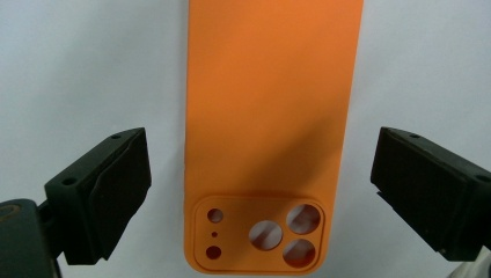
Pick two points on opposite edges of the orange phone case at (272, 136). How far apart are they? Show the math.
Actual size ≈ 7.4 cm
Opposite edges: (187, 134), (343, 138)
Size in the image = sqrt((343 - 187)^2 + (138 - 134)^2) = 156 px
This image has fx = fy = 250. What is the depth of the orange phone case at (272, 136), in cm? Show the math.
Distance from the camera = focal length * actual size / size in the image = 250 * 7.4 / 156 = 11.9 cm
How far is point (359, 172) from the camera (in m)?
0.136
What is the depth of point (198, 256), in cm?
12.7
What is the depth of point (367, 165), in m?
0.135
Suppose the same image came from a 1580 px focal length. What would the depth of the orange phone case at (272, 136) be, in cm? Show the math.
Distance from the camera = focal length * actual size / size in the image = 1580 * 7.4 / 156 = 74.9 cm
